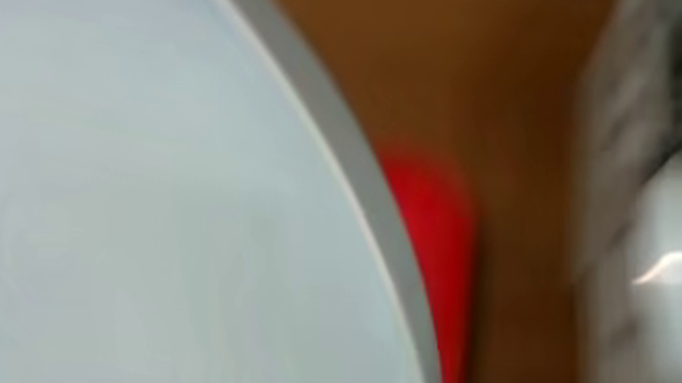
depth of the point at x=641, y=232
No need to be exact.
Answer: ~28 centimetres.
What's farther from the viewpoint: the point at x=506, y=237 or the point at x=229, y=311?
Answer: The point at x=506, y=237.
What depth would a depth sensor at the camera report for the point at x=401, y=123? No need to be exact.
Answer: ~43 centimetres.
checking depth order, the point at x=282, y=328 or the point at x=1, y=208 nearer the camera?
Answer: The point at x=282, y=328.
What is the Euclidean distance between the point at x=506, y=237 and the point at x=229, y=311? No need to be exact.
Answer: ~30 centimetres.
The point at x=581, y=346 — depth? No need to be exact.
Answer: ~36 centimetres.
